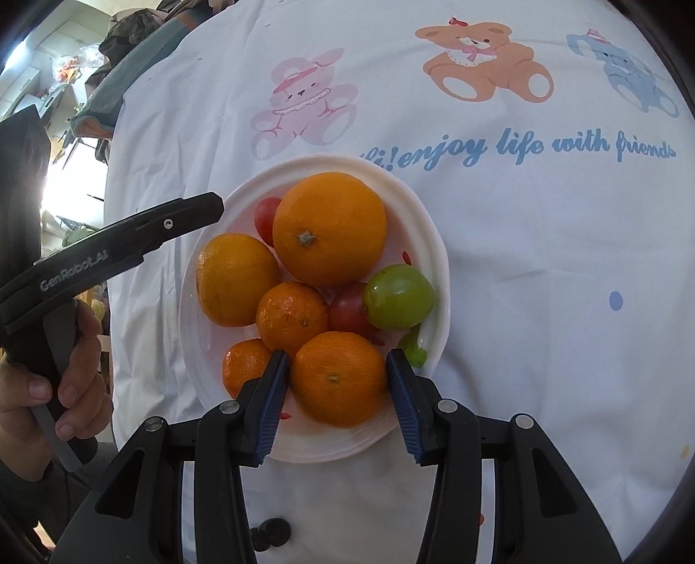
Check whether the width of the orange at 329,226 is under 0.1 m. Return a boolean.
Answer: true
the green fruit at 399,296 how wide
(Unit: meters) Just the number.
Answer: 0.030
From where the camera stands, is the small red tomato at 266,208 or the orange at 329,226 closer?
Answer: orange
